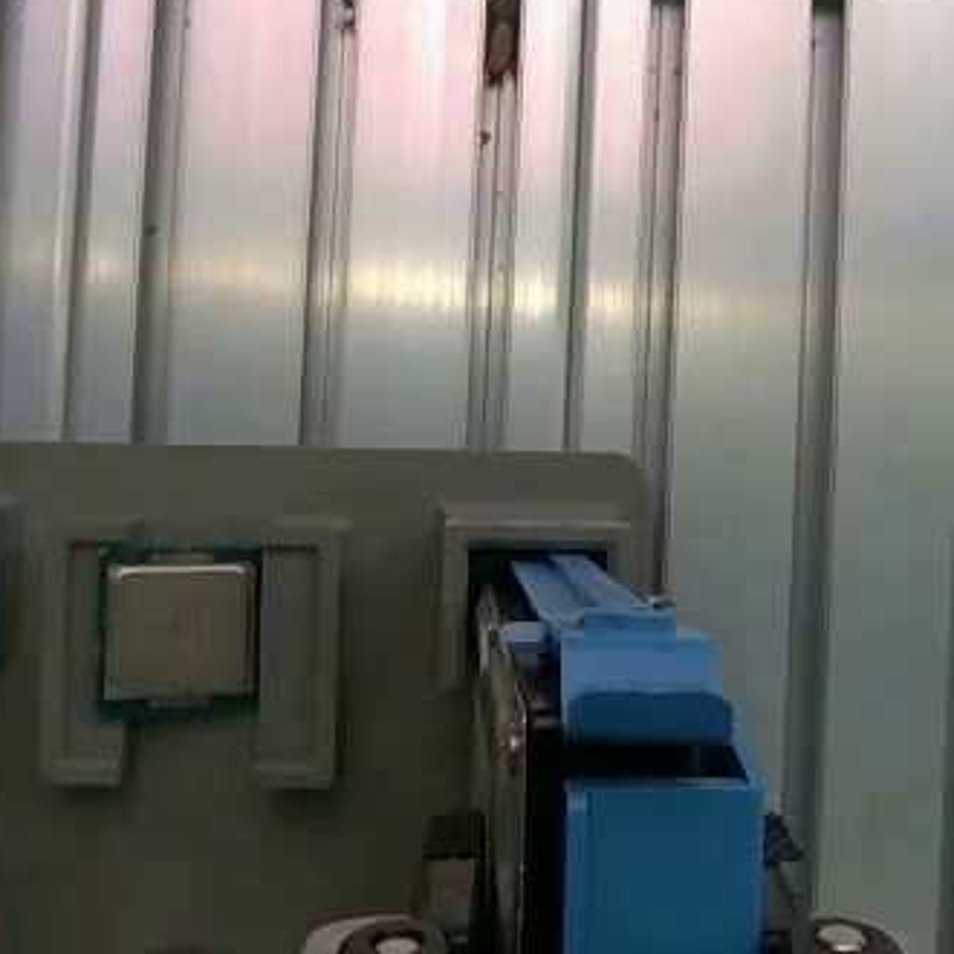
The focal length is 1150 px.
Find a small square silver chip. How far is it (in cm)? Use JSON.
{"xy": [174, 617], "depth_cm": 25.3}
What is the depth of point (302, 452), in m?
0.266
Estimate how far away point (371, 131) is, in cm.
27.7
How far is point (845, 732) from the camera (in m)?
0.277
